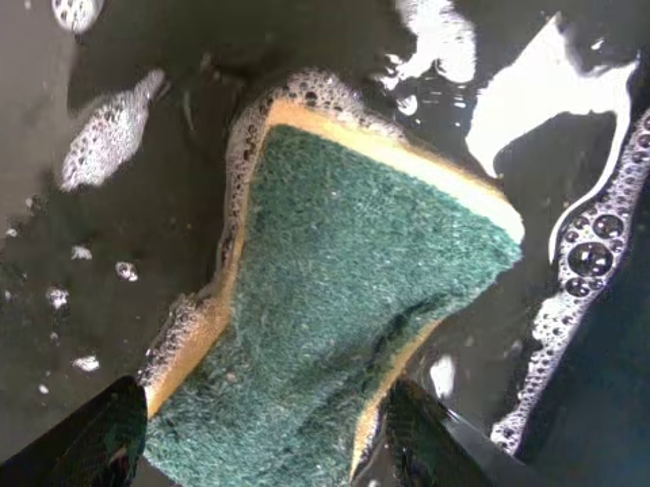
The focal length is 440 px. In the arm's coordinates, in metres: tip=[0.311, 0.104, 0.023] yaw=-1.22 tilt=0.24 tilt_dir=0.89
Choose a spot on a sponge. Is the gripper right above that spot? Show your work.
Sponge: at (378, 236)
Where the gripper would land: (268, 372)
Error right in the image ~ 0.023 m
Error up in the image ~ 0.035 m
Image right, in the arm's axes = (cos(yaw), sin(yaw)) = (cos(-1.22), sin(-1.22)) = (0.344, -0.939)
Image up, in the arm's axes = (-sin(yaw), cos(yaw)) = (0.939, 0.344)
Move = error right * image right + error up * image up = 0.023 * (0.344, -0.939) + 0.035 * (0.939, 0.344) = (0.041, -0.010) m
New position = tip + move = (0.311, 0.104) + (0.041, -0.010) = (0.352, 0.094) m
Length of the move = sqrt(0.041**2 + (-0.010)**2) = 0.042 m
Lined up (within 0.02 m)? 0.042 >= 0.02, so no
